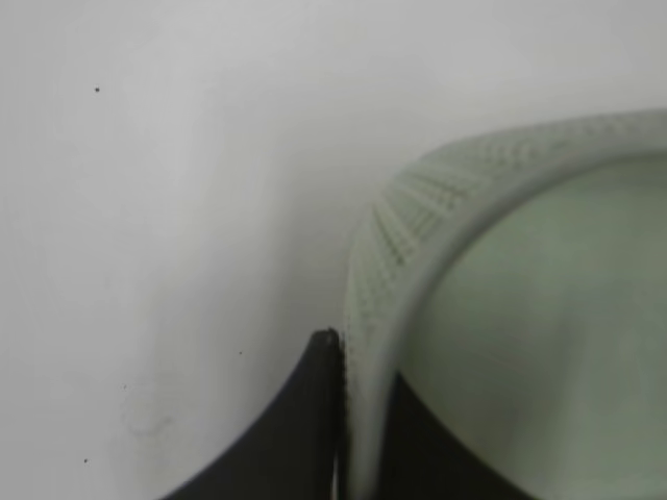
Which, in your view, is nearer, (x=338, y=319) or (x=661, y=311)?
(x=661, y=311)

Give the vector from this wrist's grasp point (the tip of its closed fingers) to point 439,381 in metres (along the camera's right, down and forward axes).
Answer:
(0.035, 0.021, 0.060)

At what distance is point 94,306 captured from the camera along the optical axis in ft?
0.68

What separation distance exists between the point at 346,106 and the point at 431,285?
82 millimetres

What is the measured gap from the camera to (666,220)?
172 millimetres

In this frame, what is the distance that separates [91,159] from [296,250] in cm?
8.6

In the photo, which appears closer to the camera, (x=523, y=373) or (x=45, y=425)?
(x=523, y=373)

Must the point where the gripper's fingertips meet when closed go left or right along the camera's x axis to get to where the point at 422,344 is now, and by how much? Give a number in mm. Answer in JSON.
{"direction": "right", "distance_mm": 29}

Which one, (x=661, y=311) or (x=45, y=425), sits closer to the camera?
(x=661, y=311)

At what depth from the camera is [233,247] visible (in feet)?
0.69

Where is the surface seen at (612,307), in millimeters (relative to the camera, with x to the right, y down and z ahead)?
(96, 26, 179)

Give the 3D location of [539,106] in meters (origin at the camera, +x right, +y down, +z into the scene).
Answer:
(0.086, -0.053, 0.216)

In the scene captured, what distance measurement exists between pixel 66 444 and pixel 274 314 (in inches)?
3.99

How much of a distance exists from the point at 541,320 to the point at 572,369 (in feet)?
0.07

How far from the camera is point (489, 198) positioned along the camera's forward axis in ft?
0.55

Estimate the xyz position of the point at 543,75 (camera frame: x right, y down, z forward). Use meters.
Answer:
(0.087, -0.065, 0.214)

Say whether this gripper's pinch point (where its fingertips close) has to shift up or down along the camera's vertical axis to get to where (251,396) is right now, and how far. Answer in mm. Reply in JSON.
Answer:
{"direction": "down", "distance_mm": 39}

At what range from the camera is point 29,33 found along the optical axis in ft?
0.60

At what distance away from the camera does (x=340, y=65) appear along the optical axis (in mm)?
202

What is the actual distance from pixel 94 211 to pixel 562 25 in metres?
0.20

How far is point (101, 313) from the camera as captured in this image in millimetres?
207

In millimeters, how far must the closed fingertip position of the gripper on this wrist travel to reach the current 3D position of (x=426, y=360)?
68

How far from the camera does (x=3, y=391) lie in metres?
0.21

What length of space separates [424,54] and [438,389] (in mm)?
128

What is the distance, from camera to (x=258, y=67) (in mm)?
197
